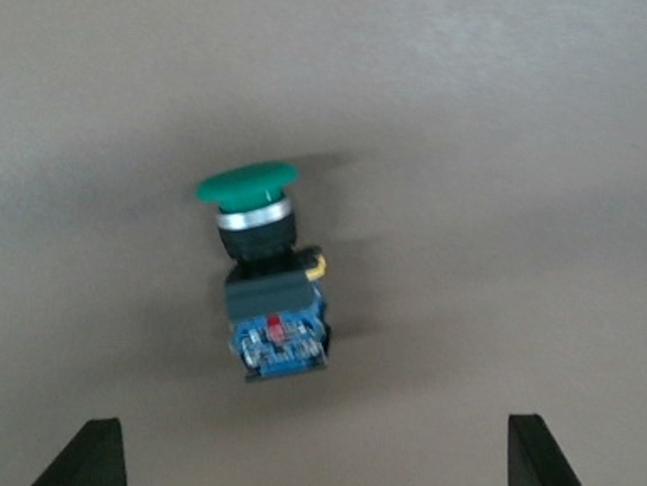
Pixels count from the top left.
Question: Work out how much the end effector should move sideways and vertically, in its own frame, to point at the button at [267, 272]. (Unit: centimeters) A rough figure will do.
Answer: 2 centimeters to the left, 2 centimeters up

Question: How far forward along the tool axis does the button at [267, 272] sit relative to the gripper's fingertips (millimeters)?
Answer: 70 millimeters

